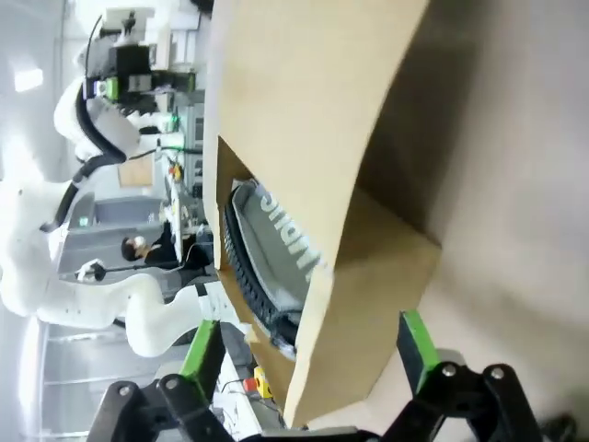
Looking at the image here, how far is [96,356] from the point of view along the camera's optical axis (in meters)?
3.123

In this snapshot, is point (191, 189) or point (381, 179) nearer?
point (381, 179)

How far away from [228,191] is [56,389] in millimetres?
3792

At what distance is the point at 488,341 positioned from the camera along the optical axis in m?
0.172

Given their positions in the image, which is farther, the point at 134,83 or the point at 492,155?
the point at 134,83

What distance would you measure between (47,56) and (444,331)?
17.588 ft

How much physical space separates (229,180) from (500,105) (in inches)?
11.93

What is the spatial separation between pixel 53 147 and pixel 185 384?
556.5 cm

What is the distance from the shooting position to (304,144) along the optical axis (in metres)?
0.187

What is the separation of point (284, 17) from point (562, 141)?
7.84 inches

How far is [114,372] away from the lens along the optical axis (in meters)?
3.048

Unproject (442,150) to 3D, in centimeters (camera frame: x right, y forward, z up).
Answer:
(9.5, 19.5, 5.0)

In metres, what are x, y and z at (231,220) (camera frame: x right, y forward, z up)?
(-0.063, 0.330, 0.008)

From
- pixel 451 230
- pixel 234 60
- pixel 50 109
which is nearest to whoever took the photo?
pixel 451 230

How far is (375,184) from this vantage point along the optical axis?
0.855ft

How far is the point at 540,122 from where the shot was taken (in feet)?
0.427

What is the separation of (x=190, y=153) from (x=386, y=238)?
194.8 centimetres

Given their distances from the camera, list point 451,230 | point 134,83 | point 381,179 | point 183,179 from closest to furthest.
point 451,230 < point 381,179 < point 134,83 < point 183,179

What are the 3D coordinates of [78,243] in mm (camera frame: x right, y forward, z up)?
(-3302, 4352, -233)

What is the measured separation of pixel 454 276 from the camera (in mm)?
197

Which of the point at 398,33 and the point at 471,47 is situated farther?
the point at 471,47

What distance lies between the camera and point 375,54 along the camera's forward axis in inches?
5.34

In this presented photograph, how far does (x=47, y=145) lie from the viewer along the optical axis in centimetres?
374.6
